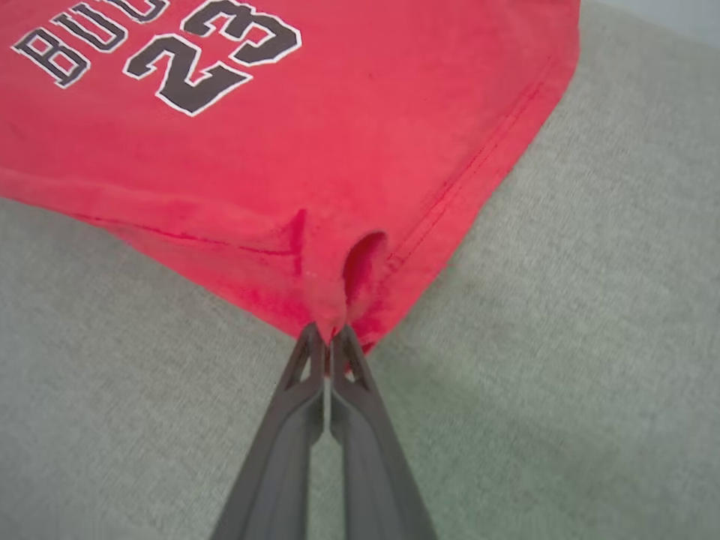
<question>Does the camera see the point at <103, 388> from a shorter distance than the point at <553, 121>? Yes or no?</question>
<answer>yes</answer>
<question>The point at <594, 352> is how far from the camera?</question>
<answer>159 mm</answer>
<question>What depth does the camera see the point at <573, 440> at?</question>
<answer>148 mm</answer>
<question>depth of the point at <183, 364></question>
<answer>157 mm</answer>
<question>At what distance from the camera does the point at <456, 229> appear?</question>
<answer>168 mm</answer>
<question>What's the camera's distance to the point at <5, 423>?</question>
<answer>154 mm</answer>
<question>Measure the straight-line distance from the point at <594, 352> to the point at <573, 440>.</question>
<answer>36 mm</answer>
